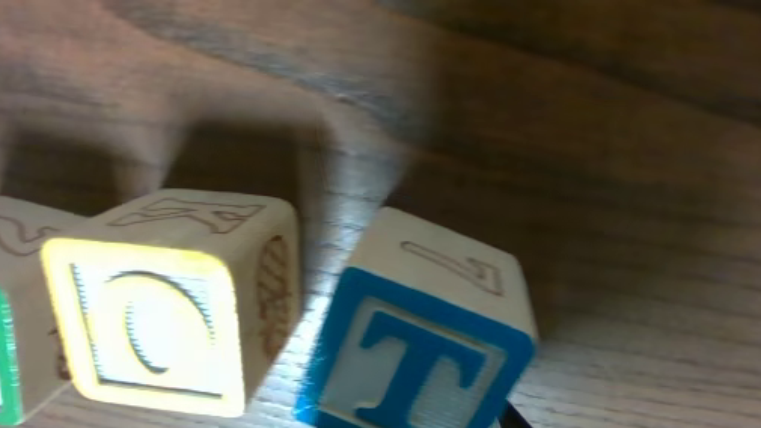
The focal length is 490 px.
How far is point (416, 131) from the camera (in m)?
0.089
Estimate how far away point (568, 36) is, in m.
0.080
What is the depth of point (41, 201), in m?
0.104
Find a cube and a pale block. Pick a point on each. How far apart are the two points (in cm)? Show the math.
Cube: at (427, 339), depth ≈ 7.0 cm
Pale block: at (175, 270), depth ≈ 7.1 cm
Difference across the image ≈ 3.8 cm
Depth difference = 7.1 - 7.0 = 0.1 cm
Total distance = √(difference across the image² + depth difference²) = √(3.8² + 0.1²) = 3.8 cm
